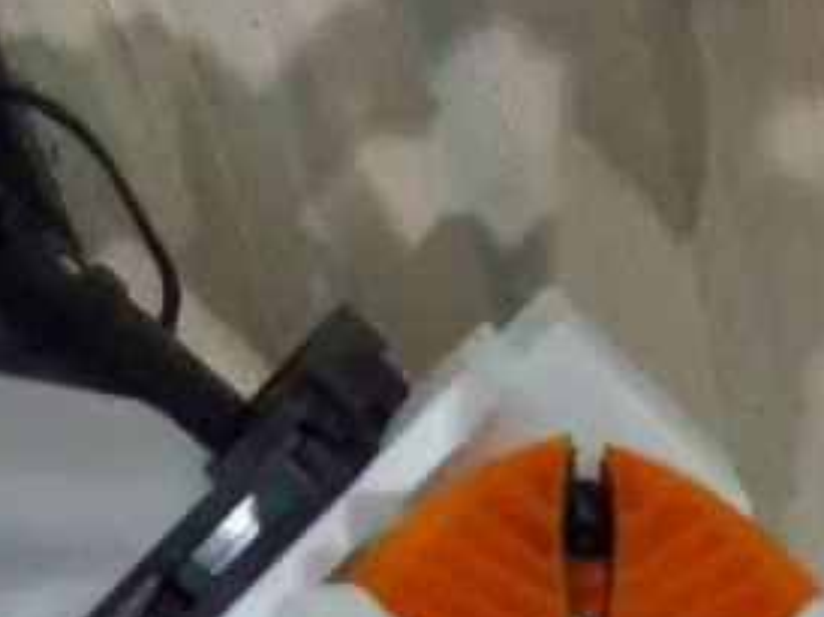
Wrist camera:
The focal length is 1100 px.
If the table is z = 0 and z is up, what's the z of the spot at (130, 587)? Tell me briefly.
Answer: It's 0.199 m up.
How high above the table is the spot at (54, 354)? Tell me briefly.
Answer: It's 0.185 m up.
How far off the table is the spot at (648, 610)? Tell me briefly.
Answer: Its height is 0.259 m.
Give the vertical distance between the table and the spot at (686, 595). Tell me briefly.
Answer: Its height is 0.257 m.
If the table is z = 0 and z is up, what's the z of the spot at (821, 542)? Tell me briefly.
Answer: Its height is 0.000 m.
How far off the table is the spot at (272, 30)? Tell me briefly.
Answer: It's 0.000 m up.
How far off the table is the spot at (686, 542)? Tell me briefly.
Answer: Its height is 0.247 m.
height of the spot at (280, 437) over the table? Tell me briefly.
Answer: It's 0.191 m up.
